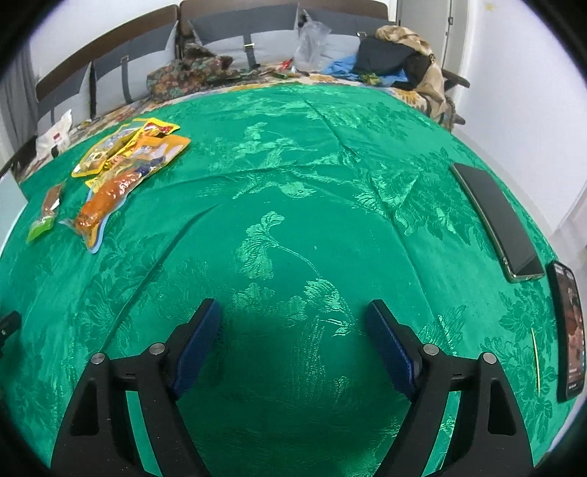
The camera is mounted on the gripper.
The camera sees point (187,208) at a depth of 17.3 cm.
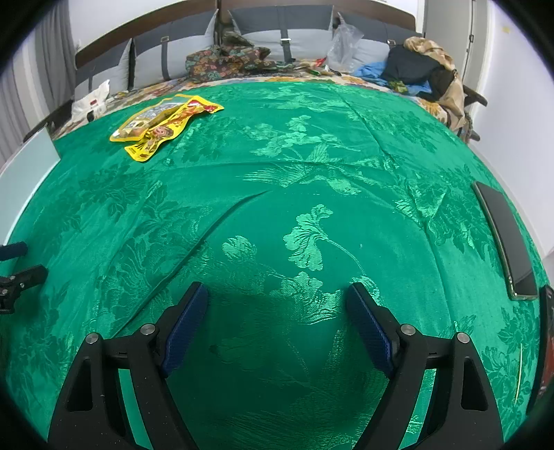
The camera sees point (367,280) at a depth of 12.3 cm.
